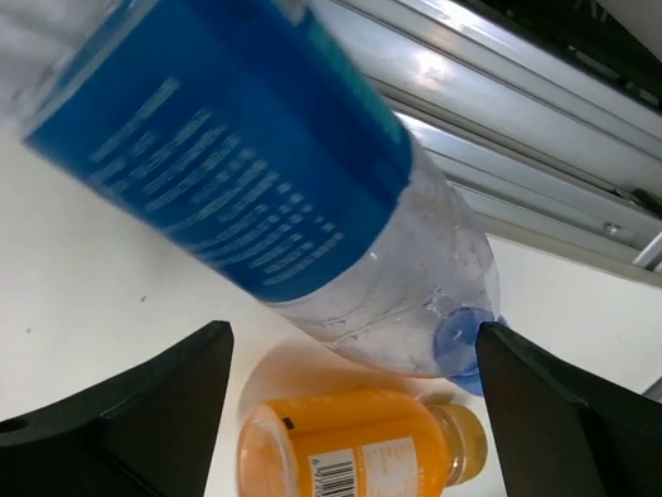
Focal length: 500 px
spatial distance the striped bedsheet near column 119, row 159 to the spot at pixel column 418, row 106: not in the image
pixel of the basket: not in this picture
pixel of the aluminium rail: column 518, row 112
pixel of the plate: can't see any plate
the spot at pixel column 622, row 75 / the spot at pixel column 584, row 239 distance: 2.9 in
